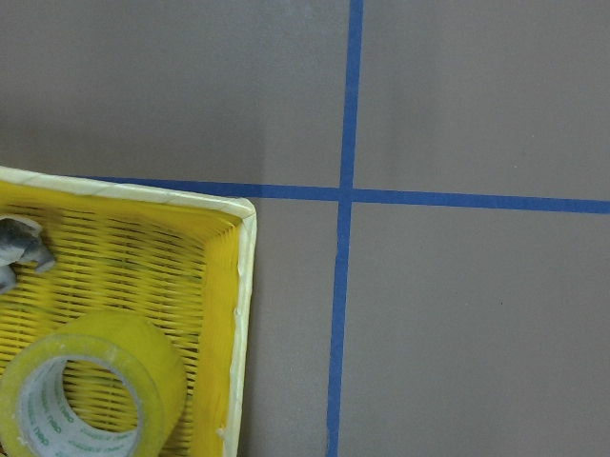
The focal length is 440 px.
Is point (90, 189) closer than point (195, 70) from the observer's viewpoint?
Yes

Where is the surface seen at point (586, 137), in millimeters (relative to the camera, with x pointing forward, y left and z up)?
(337, -217, 69)

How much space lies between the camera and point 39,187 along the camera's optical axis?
0.856ft

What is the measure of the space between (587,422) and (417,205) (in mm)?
221

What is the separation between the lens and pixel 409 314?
0.339m

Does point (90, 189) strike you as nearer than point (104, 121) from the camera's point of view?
Yes

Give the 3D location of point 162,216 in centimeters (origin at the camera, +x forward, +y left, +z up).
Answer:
(28.7, 9.3, 0.7)

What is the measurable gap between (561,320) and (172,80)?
1.151 ft

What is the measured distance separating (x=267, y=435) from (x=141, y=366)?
12.2cm

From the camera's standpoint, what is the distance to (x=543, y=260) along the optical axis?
0.340m

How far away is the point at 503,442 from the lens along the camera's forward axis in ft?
1.133

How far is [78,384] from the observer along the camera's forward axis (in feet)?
1.090

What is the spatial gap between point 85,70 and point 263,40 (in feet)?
0.441

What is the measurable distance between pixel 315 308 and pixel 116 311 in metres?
0.148

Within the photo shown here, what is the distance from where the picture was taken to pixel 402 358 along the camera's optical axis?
1.118 ft

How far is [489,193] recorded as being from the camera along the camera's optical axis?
1.106 ft

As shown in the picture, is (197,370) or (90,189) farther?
(197,370)

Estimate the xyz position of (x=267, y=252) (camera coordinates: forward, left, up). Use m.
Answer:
(0.334, 0.029, -0.020)

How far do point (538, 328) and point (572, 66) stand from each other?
0.204 meters

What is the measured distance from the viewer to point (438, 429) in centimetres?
34.4

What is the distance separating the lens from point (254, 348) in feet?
1.105
